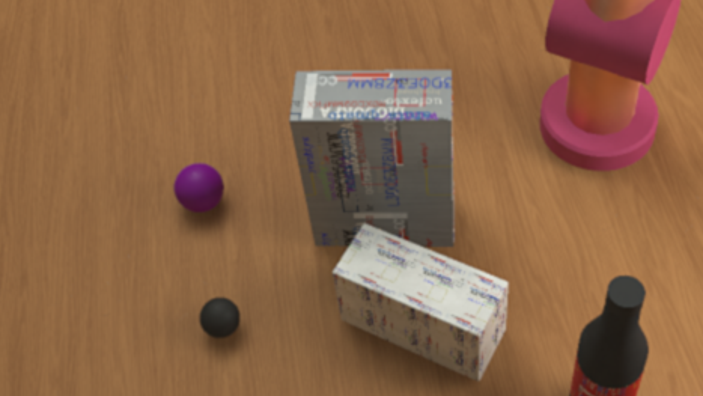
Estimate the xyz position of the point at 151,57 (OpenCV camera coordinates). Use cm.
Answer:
(-26.3, -18.4, 136.3)

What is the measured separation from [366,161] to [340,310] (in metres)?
0.166

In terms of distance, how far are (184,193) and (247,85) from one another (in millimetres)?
212

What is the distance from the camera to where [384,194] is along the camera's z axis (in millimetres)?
1078

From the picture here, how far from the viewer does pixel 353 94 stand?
3.291 feet

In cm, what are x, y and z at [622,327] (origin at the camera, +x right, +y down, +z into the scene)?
(22.3, 10.6, 85.5)

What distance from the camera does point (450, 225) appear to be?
3.659ft

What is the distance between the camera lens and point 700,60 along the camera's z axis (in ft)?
4.190

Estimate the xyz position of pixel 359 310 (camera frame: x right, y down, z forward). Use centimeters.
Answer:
(0.8, 11.5, 106.8)

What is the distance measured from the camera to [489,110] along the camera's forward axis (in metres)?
1.260

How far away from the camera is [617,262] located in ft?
3.674

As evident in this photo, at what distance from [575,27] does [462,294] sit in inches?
11.77

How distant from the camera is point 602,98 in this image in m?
1.130

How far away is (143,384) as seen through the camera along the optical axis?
1085 mm

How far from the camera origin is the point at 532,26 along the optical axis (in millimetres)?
1337
